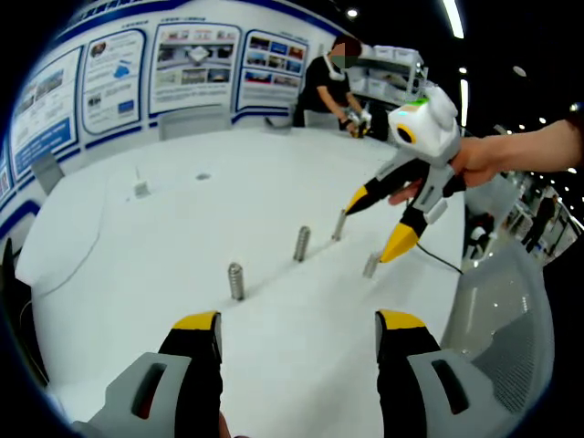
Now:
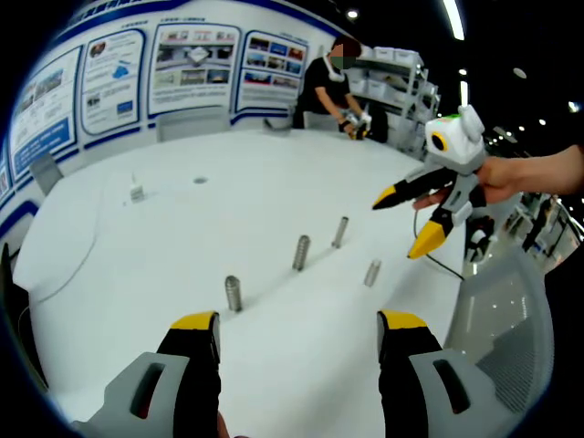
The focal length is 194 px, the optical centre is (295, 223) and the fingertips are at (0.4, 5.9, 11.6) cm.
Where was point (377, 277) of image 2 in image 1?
[376, 269]
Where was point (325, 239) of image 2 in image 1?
[325, 231]
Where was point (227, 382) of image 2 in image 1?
[229, 381]
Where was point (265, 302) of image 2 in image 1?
[268, 292]
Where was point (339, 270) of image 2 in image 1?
[339, 262]
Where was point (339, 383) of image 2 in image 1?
[339, 381]
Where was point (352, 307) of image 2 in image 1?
[352, 299]
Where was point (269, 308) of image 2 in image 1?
[271, 300]
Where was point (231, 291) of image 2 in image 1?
[234, 279]
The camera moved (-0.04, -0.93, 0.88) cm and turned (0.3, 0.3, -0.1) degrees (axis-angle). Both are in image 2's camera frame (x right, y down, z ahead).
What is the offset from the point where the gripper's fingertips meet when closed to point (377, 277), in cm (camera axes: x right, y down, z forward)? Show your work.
Same point in image 1: (376, 269)
Lens distortion: small
Without the rotation = (376, 269) rotated by (-0.3, -0.3, 0.1) degrees = (375, 270)
Shift in y = 270 - 277 = -7 px, too small to triangulate
Estimated depth ~ 27.7 cm
Right of the camera ~ 13.0 cm
Down from the camera ~ 8.5 cm
From the fingertips = (right, down, depth) - fingertips = (13.0, 8.5, 27.7) - (0.4, 5.9, 11.6) = (12.6, 2.6, 16.1) cm
If I closed now, would that point be between the fingertips? no
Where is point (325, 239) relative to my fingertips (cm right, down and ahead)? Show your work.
Same point in image 1: (325, 231)
Lens distortion: small
Without the rotation = (325, 231) rotated by (-0.3, -0.3, 0.1) degrees = (324, 232)
Shift in y = 232 - 239 = -7 px, too small to triangulate
Estimated depth ~ 33.5 cm
Right of the camera = (x - centre x) * depth / focal length = (325 - 295) * 33.5 / 194 = 5.2 cm
Down from the camera = (y - centre y) * depth / focal length = (239 - 223) * 33.5 / 194 = 2.8 cm
From the fingertips = (right, down, depth) - fingertips = (5.2, 2.8, 33.5) - (0.4, 5.9, 11.6) = (4.8, -3.1, 21.9) cm
If I closed now, would that point be between the fingertips? no
